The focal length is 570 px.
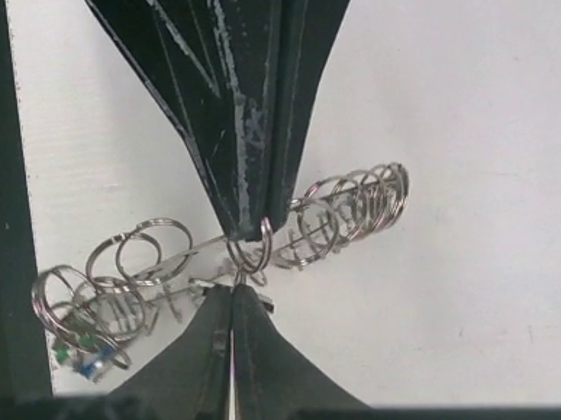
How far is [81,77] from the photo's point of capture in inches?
12.16

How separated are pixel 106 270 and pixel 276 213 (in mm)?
179

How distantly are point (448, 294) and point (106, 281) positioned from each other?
0.191 meters

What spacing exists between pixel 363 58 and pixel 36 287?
22.8 centimetres

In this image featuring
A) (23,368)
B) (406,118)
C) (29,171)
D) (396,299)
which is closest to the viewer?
(23,368)

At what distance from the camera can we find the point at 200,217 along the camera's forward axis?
30.7 centimetres

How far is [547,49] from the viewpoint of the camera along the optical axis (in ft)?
1.238

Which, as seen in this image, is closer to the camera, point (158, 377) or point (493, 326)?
point (158, 377)

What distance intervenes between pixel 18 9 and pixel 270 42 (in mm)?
257

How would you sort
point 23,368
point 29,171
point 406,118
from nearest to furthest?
point 23,368 → point 29,171 → point 406,118

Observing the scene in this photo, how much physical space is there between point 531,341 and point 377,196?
12.4cm

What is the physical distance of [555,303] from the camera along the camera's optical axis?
343 mm

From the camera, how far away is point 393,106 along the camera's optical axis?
0.346 m

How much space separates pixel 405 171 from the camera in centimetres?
33.3

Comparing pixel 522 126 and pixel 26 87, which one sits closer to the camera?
pixel 26 87

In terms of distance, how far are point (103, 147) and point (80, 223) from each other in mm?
44

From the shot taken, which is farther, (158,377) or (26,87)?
(26,87)

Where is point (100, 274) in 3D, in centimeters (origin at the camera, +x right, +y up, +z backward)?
(-9.4, -3.4, -28.9)

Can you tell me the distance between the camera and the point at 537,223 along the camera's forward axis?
1.151 ft

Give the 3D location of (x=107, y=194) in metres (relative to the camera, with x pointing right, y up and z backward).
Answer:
(-0.093, 0.008, -0.299)

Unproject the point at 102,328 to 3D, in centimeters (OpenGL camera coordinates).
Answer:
(-9.2, -6.1, -28.3)

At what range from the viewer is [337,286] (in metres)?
0.316

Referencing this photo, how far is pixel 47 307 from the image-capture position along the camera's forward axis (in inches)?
10.99
